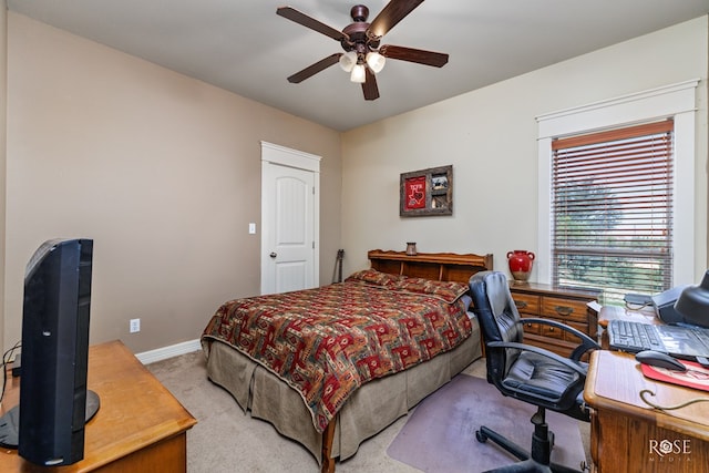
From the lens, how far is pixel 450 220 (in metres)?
3.60

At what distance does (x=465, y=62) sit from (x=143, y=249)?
3418mm

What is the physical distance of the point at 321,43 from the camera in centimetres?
257

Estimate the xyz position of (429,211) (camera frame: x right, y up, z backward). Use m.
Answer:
(0.89, 0.30, -3.71)

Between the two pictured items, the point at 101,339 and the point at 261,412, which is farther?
the point at 101,339

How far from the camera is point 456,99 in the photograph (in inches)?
139

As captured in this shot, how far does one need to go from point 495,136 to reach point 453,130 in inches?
19.2

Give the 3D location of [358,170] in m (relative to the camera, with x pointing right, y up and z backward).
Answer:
(0.06, 0.97, -4.54)

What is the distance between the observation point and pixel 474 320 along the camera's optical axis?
294cm

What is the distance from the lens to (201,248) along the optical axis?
128 inches

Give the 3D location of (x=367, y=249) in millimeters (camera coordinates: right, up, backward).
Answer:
(180, -188, -4414)

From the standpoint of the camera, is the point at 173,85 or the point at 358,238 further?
the point at 358,238

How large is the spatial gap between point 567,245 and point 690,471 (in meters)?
2.50

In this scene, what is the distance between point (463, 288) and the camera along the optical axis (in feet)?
9.58

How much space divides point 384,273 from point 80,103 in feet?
11.1

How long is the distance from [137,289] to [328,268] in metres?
2.35

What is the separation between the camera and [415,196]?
3832mm

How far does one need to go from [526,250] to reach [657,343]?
6.71ft

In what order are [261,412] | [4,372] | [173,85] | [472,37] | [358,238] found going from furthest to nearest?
[358,238] → [173,85] → [472,37] → [261,412] → [4,372]

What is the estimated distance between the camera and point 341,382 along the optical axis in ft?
5.33

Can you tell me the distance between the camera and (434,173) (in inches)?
144

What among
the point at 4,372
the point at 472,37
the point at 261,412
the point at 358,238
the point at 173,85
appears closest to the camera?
the point at 4,372

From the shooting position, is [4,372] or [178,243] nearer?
[4,372]
